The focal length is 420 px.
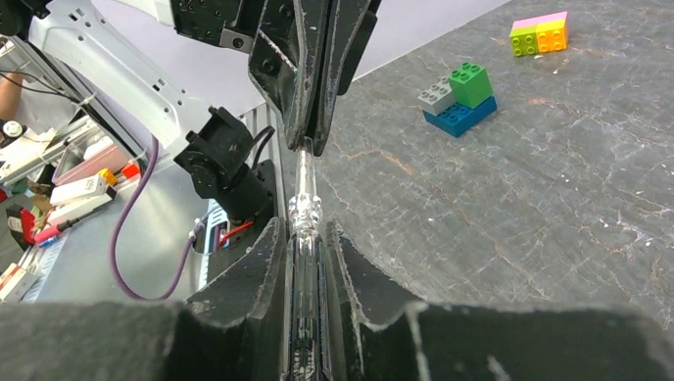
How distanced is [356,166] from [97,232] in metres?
0.511

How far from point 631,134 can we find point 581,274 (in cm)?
16.6

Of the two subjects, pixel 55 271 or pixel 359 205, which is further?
pixel 55 271

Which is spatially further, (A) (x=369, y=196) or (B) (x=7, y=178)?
(B) (x=7, y=178)

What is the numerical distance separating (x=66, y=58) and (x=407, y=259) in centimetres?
40.5

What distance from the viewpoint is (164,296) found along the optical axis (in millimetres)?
540

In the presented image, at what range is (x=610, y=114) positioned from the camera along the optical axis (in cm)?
44.6

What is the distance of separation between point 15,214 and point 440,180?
2.656 ft

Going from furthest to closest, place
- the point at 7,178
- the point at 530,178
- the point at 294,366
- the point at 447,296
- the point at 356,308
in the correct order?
the point at 7,178, the point at 530,178, the point at 447,296, the point at 294,366, the point at 356,308

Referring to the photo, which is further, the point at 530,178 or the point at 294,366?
the point at 530,178

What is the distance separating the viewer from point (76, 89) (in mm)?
710

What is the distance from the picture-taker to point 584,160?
420 mm

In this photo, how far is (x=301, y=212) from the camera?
0.147 meters

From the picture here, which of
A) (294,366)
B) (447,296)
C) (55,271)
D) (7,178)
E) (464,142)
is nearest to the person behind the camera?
(294,366)

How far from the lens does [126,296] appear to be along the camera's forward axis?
0.577 m

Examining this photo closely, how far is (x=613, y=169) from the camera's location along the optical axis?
0.400 metres

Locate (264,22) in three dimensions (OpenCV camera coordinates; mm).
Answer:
(-38, -87, 213)

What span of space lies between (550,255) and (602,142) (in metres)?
0.141

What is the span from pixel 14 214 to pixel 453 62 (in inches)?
33.74

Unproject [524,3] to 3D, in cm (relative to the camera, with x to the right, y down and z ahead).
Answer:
(29.5, -29.5, 67.3)

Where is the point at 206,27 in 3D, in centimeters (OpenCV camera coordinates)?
(-10.2, -12.7, 32.1)

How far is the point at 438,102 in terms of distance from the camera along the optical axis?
0.524 meters

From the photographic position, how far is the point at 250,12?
9.09 inches
